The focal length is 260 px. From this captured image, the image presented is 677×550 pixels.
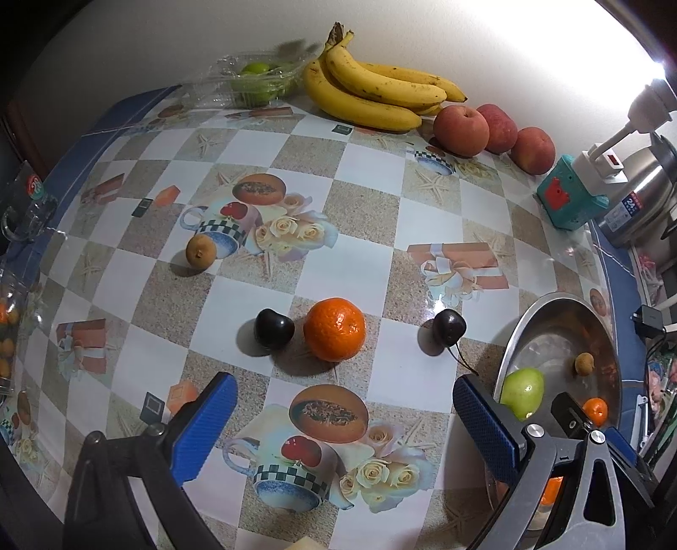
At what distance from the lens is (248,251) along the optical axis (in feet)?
0.642

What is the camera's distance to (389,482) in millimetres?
146

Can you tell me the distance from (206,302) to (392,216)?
172mm

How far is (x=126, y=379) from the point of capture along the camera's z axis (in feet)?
0.477

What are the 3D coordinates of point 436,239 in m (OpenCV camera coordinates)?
(0.084, -0.053, 0.218)

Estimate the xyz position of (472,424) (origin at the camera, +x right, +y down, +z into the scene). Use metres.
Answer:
(0.053, 0.052, 0.088)

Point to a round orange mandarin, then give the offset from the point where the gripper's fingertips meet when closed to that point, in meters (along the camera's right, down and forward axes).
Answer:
[334, 329], offset (-0.004, -0.017, 0.018)

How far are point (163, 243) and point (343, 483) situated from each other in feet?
0.794

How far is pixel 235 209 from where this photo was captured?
0.683ft

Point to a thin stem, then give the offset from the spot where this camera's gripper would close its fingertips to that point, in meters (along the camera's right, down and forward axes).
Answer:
(463,363), offset (0.094, 0.016, 0.051)

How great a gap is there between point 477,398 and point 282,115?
35.2 centimetres

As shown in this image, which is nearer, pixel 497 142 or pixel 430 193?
pixel 430 193

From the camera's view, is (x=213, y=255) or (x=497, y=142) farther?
(x=497, y=142)

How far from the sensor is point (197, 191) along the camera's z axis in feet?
0.697

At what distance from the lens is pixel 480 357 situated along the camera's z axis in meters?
0.185

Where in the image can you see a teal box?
[568, 198]

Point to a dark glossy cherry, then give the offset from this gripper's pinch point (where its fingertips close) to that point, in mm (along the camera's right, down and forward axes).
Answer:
(273, 329), offset (-43, -15, 27)

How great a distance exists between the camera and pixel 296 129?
25.4cm

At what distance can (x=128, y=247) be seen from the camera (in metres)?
0.185

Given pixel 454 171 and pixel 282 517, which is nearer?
pixel 282 517

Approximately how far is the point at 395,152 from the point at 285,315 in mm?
214

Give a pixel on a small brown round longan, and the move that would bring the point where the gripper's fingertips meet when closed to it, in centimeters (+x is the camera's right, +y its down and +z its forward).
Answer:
(201, 251), offset (-10.4, -6.9, 3.9)
